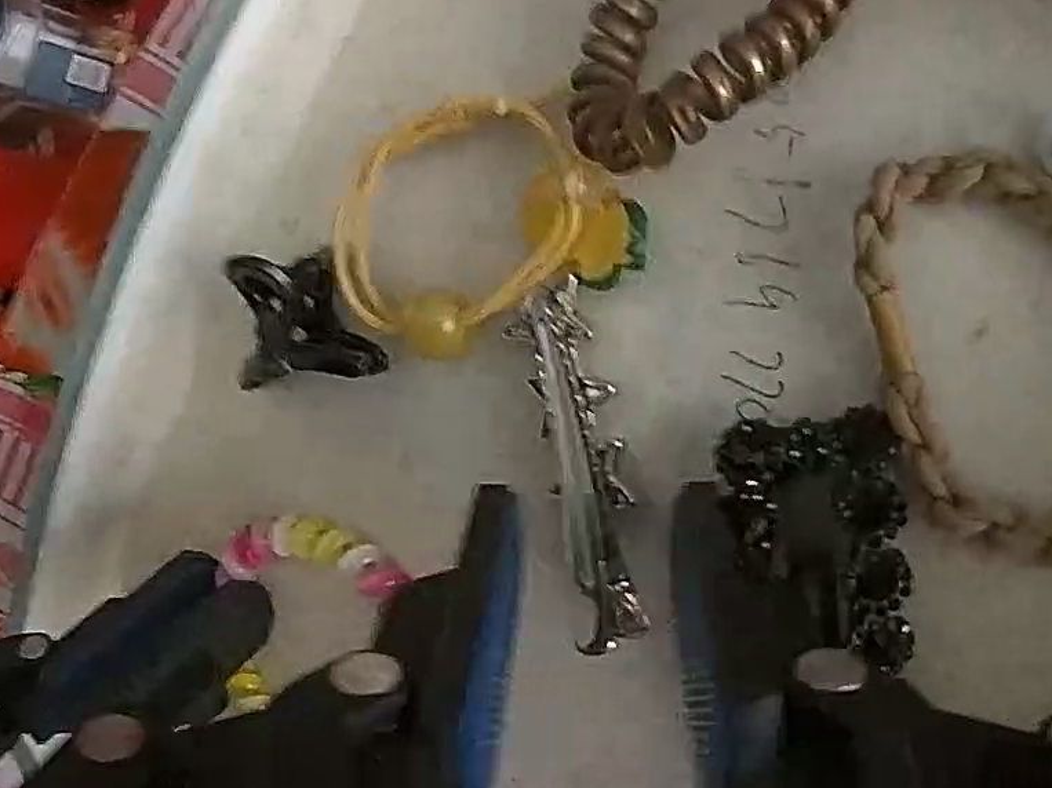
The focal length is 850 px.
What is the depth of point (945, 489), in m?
0.113
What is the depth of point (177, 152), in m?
0.163
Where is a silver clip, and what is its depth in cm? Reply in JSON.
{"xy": [554, 332], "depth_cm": 14.0}
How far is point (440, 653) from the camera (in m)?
0.086
